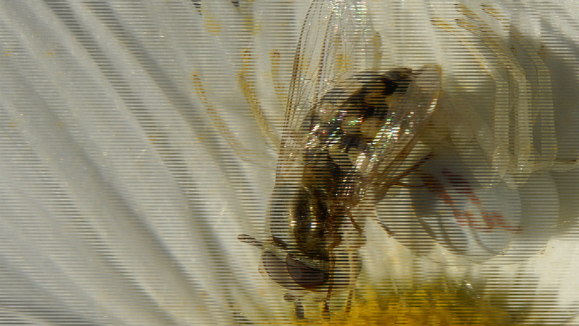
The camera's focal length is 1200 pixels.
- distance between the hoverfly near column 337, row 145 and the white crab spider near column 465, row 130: 0.5 cm
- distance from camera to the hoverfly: 4.7 cm
